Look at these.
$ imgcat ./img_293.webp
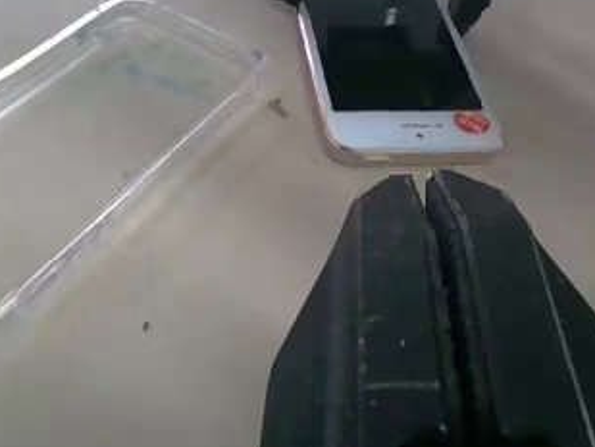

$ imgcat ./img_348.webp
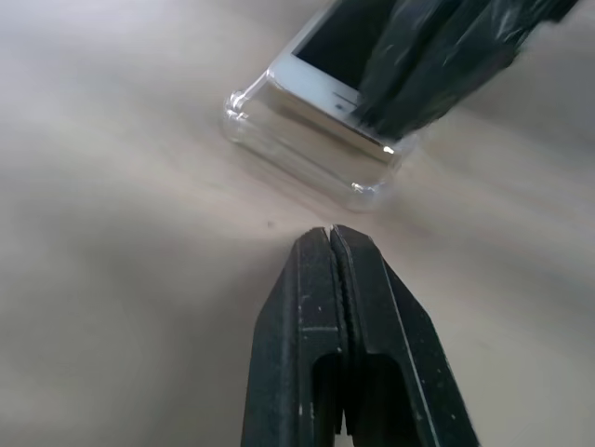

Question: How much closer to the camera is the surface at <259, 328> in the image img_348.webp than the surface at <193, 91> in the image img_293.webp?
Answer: 15.2 cm.

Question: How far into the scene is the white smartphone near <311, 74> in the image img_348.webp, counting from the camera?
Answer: Around 12.5 cm.

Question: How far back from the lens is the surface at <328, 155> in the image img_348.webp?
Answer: Around 12.0 cm.

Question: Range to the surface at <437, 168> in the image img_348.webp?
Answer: Around 12.0 cm.

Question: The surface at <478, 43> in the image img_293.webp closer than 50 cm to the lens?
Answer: Yep.

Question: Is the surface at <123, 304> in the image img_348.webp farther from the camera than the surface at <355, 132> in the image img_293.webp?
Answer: Nope.

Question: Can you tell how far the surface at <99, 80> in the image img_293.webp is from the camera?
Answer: Around 21.2 cm.

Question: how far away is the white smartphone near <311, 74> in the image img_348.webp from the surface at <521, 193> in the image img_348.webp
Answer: Around 8.0 cm.

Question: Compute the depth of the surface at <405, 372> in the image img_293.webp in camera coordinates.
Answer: Around 6.1 cm.

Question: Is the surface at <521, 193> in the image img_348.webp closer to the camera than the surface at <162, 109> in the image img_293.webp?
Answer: Yep.

